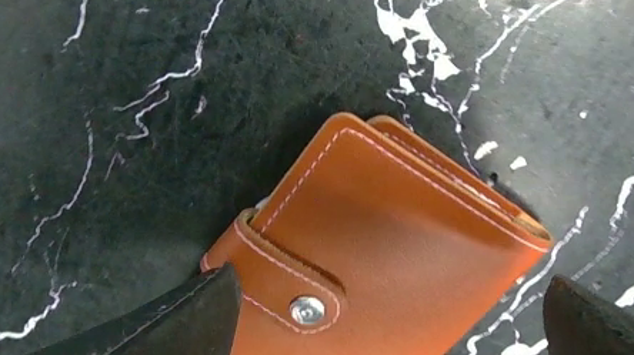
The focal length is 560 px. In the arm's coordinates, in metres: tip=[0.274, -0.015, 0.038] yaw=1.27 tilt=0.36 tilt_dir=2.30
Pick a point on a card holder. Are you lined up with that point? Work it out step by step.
Card holder: at (379, 253)
Where the gripper would land: (384, 269)
Offset right in the picture ≈ -0.002 m
Offset up in the picture ≈ 0.006 m
Picture right, in the arm's axes = (cos(yaw), sin(yaw)) = (cos(1.27), sin(1.27)) = (0.296, 0.955)
Picture up, in the arm's axes = (-sin(yaw), cos(yaw)) = (-0.955, 0.296)
Move = offset right × picture right + offset up × picture up = -0.002 × (0.296, 0.955) + 0.006 × (-0.955, 0.296) = (-0.006, 0.000) m
Goal = tip + move = (0.274, -0.015) + (-0.006, 0.000) = (0.268, -0.015) m
Length of the move = √((-0.006)² + 0.000²) = 0.006 m
Lined up (within 0.02 m)? 0.006 < 0.02, so yes
